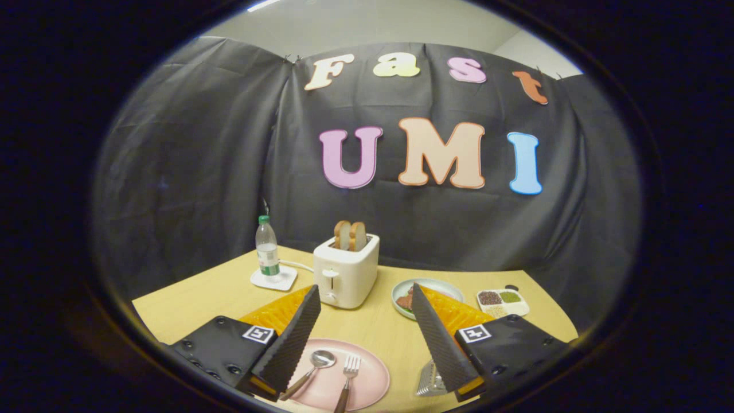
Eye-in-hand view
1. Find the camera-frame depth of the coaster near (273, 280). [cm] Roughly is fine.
~49 cm
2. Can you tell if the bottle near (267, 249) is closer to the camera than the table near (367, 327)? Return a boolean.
false
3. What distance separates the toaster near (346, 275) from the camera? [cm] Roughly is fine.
~40 cm
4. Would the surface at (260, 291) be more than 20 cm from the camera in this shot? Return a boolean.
true
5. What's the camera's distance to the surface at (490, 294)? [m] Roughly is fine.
~0.41 m
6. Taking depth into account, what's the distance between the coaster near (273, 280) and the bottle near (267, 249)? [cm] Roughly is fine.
~12 cm
